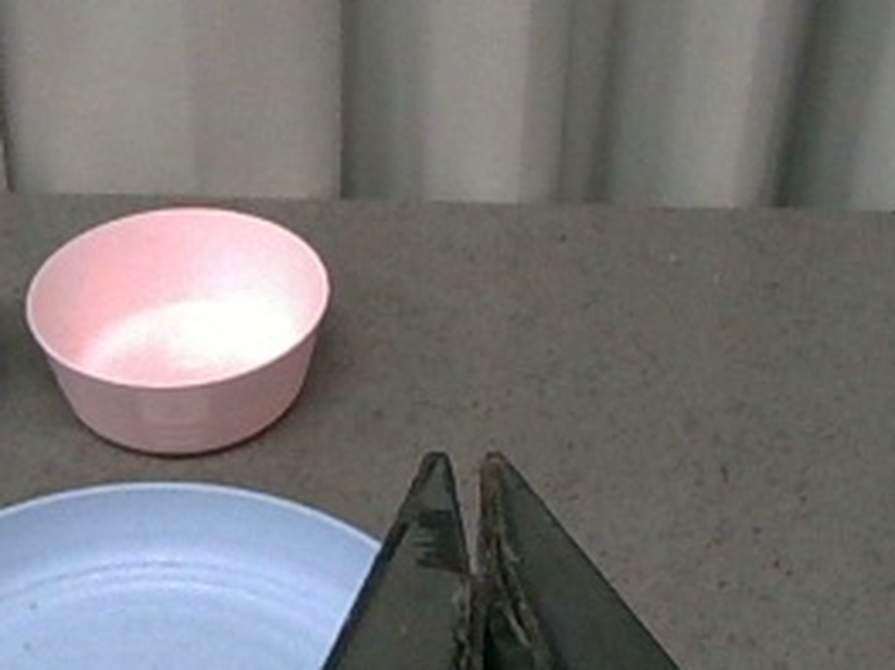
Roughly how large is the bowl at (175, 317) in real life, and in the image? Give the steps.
Actual size ~ 11.2 cm
Edge pixels: (32, 331), (314, 331)
Apparent size = 314 - 32 = 282 px
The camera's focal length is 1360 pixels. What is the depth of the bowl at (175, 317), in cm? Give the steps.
Depth = focal length * actual size / apparent size = 1360 * 11.2 / 282 = 54.0 cm
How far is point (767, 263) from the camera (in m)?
0.63
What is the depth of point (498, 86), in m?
0.66
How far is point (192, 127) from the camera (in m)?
0.67
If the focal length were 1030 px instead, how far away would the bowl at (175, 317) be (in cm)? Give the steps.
Depth = focal length * actual size / apparent size = 1030 * 11.2 / 282 = 40.9 cm
